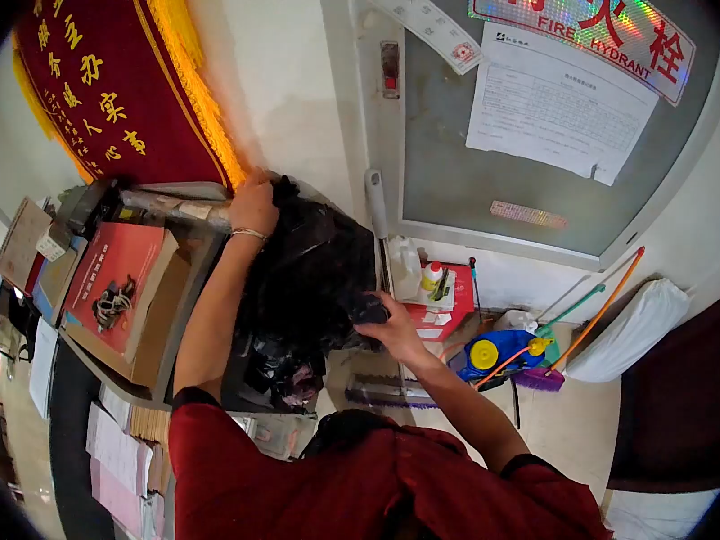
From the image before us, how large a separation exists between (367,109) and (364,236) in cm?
21.7

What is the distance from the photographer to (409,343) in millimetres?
375

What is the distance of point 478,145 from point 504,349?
92.7 centimetres

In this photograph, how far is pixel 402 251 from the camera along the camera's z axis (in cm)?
84.3

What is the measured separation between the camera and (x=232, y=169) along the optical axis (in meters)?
0.369

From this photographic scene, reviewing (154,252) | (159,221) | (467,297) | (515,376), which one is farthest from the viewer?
(515,376)

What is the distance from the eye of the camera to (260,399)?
81.7cm

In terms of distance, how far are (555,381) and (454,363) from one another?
60.4 centimetres

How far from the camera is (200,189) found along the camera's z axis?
0.432 metres

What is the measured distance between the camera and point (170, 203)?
424mm

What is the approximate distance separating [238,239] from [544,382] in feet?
5.111

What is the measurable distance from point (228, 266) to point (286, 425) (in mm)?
1000

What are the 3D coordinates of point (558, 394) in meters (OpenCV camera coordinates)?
(1.101, 0.705, 1.132)

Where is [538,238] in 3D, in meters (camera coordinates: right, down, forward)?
(0.381, -0.065, 0.499)

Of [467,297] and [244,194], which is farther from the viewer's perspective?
[467,297]

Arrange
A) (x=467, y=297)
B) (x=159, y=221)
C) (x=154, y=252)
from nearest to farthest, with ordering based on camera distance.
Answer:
(x=154, y=252) → (x=159, y=221) → (x=467, y=297)

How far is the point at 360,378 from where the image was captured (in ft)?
4.131

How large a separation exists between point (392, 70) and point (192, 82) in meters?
0.261

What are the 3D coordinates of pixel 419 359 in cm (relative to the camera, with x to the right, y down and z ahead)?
(8.3, 12.6, 37.0)

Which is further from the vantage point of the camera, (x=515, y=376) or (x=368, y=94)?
(x=515, y=376)

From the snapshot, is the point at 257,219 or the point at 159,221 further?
the point at 159,221

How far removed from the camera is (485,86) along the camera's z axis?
11.18 inches

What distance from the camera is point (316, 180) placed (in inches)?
15.95
